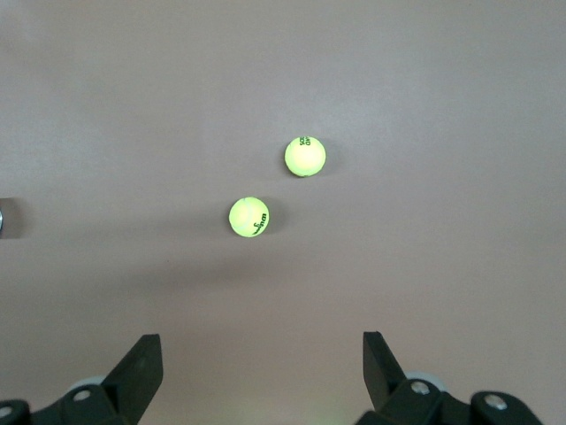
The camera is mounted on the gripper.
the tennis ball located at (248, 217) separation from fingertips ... 40.5 centimetres
